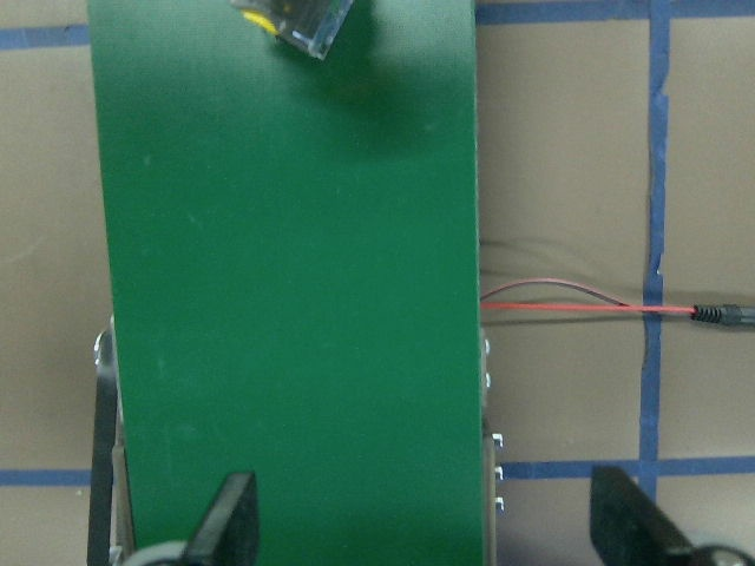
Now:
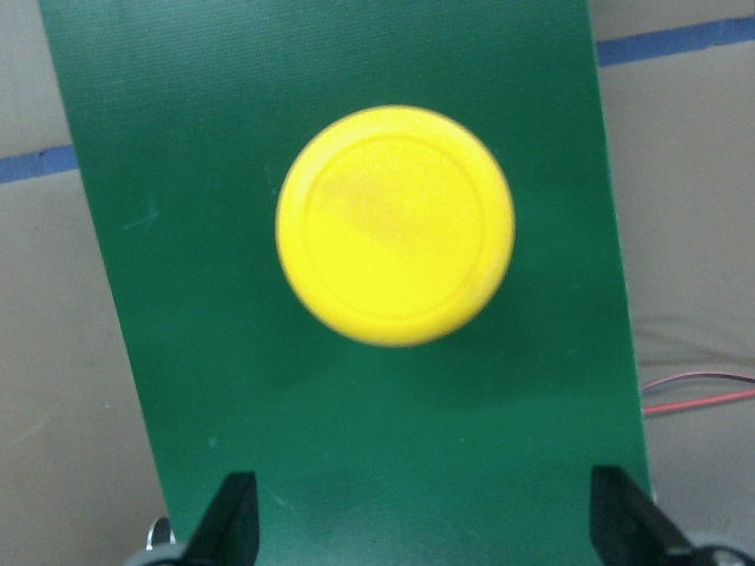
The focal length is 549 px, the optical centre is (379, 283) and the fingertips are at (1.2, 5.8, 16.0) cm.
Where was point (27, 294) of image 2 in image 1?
[36, 140]
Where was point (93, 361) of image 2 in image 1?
[79, 204]
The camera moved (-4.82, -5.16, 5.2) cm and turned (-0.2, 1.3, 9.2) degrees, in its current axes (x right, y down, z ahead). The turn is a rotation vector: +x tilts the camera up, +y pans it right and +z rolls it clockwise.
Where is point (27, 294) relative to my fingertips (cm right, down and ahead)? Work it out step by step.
Match in image 1: (36, 140)
Lens distortion: small
Corrected for the turn = (36, 140) rotated by (0.2, -1.3, -9.2) degrees = (-1, 194)
Disparity in y = 194 - 294 = -100 px
Pixels from centre = 194 - 283 = -89 px
Depth = (focal length · move down - pixels from centre · move ahead) / disparity = (549 · (-5.16) - (-89) · 5.2) / (-100) = (-2832.84 - (-462.8)) / (-100) = -2370.04 / (-100) = 23.7 cm
Right of the camera = (x - centre x) · depth / focal length = (27 - 379) · 23.7 / 549 = -15.2 cm
Down from the camera = (y - centre y) · depth / focal length = (294 - 283) · 23.7 / 549 = 0.5 cm
From the fingertips = (right, down, depth) - fingertips = (-15.2, 0.5, 23.7) - (1.2, 5.8, 16.0) = (-16.4, -5.3, 7.7) cm
Would closing now pinch that exact spot? no
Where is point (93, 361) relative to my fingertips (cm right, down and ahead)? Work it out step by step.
Match in image 1: (79, 204)
Lens distortion: small
Corrected for the turn = (79, 204) rotated by (0.2, -1.3, -9.2) degrees = (53, 252)
Disparity in y = 252 - 361 = -109 px
Pixels from centre = 252 - 283 = -31 px
Depth = (focal length · move down - pixels from centre · move ahead) / disparity = (549 · (-5.16) - (-31) · 5.2) / (-109) = (-2832.84 - (-161.2)) / (-109) = -2671.64 / (-109) = 24.5 cm
Right of the camera = (x - centre x) · depth / focal length = (93 - 379) · 24.5 / 549 = -12.8 cm
Down from the camera = (y - centre y) · depth / focal length = (361 - 283) · 24.5 / 549 = 3.5 cm
From the fingertips = (right, down, depth) - fingertips = (-12.8, 3.5, 24.5) - (1.2, 5.8, 16.0) = (-14.0, -2.3, 8.5) cm
Would closing now pinch that exact spot? no
